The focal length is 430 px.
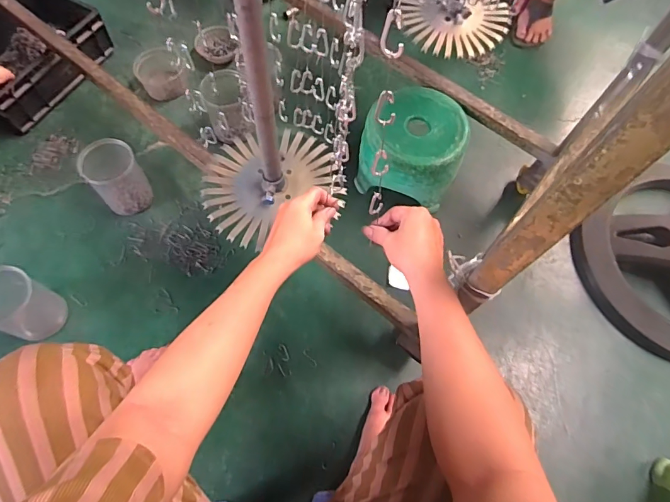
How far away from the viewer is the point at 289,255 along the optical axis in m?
0.495

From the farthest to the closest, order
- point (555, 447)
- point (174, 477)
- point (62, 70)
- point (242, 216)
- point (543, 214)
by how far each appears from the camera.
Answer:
point (62, 70)
point (555, 447)
point (242, 216)
point (174, 477)
point (543, 214)

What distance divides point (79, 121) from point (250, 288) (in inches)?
32.87

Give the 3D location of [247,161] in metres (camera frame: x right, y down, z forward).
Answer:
(-0.132, -0.135, 0.652)

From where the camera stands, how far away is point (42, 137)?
101.6 cm

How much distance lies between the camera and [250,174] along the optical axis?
2.096 ft

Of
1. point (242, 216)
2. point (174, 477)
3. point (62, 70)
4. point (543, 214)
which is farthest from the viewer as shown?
point (62, 70)

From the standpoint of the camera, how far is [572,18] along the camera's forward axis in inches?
46.25

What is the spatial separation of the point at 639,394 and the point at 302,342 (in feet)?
2.247

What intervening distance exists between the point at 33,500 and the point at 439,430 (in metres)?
0.310

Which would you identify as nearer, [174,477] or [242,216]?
[174,477]

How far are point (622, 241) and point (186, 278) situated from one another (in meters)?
0.972

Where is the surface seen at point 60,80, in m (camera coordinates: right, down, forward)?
(-0.661, -0.410, 1.039)

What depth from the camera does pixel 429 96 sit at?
92.3 centimetres

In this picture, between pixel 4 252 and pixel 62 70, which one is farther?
pixel 62 70

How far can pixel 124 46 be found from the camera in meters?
1.210

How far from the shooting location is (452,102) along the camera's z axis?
2.987 ft

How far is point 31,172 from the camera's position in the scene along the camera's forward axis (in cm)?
97.7

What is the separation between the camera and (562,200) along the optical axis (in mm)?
294

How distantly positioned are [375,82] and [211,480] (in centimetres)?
96.2

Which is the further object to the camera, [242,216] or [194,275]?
[194,275]

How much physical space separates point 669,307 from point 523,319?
13.02 inches

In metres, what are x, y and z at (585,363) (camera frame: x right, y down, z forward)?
(0.502, 0.225, 0.866)
